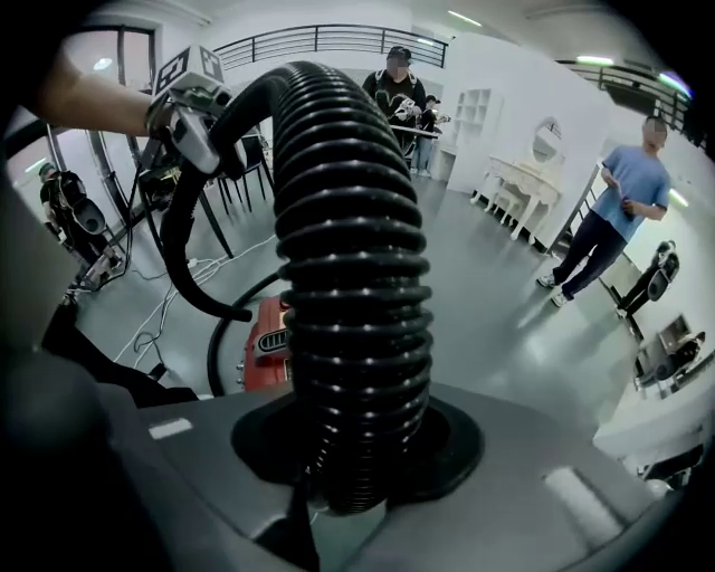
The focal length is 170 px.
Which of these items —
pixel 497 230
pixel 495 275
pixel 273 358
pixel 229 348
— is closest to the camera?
pixel 273 358

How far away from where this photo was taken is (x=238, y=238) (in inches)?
46.94

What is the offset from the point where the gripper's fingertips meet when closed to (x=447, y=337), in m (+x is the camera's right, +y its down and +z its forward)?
(0.439, 0.166, 0.632)

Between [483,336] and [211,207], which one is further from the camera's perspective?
[211,207]

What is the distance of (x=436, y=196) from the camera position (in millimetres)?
2075

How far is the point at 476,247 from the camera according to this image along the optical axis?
128.6cm

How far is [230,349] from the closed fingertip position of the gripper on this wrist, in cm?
81.9

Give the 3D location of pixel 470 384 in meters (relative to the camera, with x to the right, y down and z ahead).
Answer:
(0.485, 0.396, 0.588)

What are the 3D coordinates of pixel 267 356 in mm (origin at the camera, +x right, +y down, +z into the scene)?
(-123, 90, 210)

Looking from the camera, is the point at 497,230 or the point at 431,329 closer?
the point at 431,329

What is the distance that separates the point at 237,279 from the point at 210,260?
0.387 meters

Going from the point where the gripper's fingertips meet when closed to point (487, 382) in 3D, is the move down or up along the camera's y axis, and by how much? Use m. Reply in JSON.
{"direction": "down", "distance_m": 0.350}

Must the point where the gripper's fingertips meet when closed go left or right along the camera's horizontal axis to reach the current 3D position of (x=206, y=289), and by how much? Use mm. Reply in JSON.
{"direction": "left", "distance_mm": 923}

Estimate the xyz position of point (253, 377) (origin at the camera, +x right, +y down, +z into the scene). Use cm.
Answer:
(-14.8, 12.2, 20.5)

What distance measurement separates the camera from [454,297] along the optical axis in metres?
0.903

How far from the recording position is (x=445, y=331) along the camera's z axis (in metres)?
0.760

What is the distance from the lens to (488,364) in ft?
2.106

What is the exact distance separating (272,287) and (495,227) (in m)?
2.417

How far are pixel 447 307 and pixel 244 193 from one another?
8.888 ft

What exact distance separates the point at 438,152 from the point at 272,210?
2997 mm

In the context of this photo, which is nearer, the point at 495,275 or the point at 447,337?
the point at 447,337

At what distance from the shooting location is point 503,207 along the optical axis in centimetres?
179.9

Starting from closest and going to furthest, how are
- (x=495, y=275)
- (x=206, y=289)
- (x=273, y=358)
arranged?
1. (x=273, y=358)
2. (x=206, y=289)
3. (x=495, y=275)

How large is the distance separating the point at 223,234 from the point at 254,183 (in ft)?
5.402

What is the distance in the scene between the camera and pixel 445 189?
7.830 ft

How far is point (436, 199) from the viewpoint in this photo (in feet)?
6.501

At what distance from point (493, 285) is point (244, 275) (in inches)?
64.79
